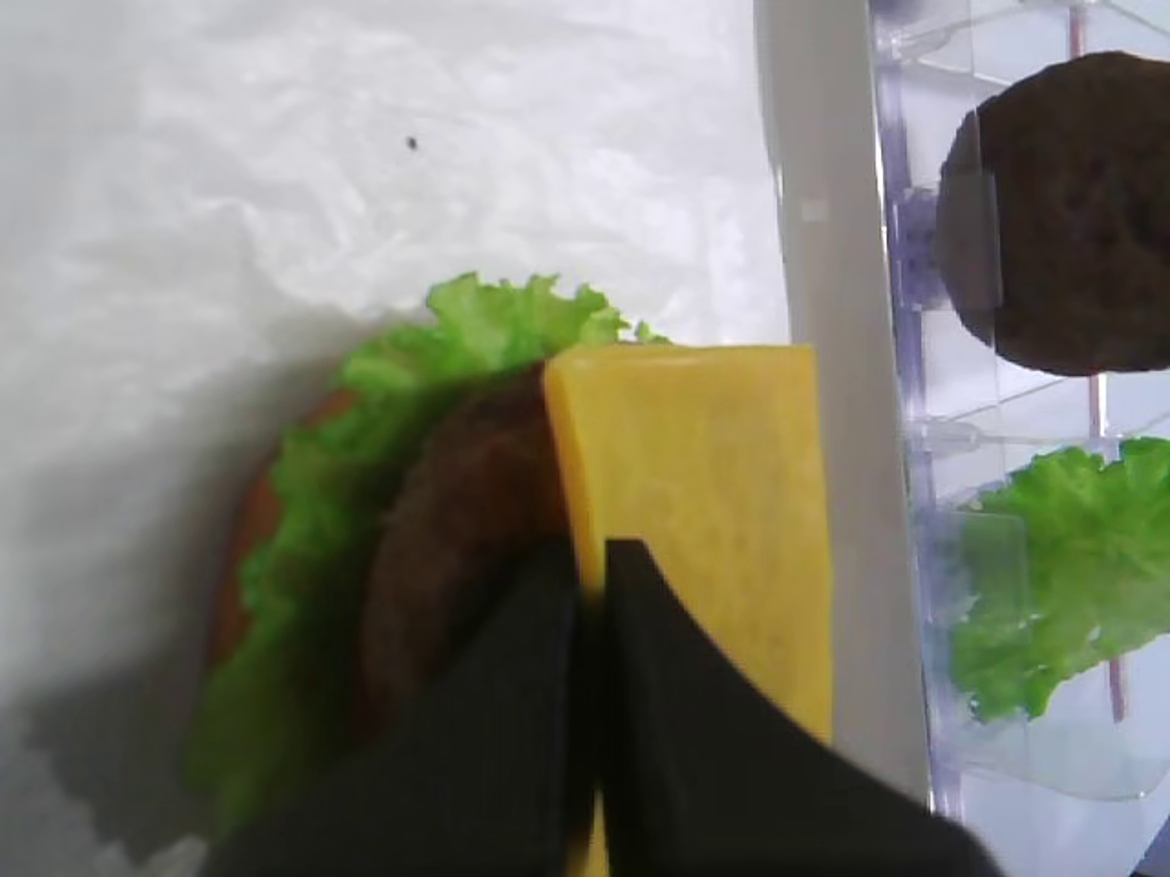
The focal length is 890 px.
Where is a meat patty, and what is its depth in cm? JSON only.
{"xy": [448, 550], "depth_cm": 11.6}
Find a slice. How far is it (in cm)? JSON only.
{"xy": [704, 475], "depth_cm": 14.6}
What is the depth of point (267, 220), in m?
0.144
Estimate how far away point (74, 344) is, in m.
0.126
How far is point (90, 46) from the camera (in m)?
0.128
